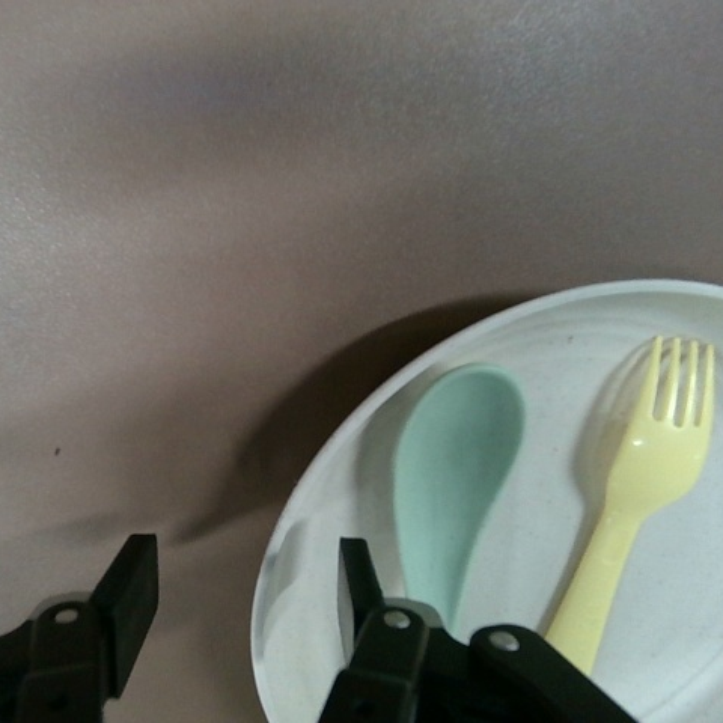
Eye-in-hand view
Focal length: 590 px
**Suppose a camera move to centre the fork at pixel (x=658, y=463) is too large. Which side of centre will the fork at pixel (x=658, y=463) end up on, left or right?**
left

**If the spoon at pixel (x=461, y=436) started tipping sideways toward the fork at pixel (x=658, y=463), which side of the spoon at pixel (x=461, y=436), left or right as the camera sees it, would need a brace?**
right

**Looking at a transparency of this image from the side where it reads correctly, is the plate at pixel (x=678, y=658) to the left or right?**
right

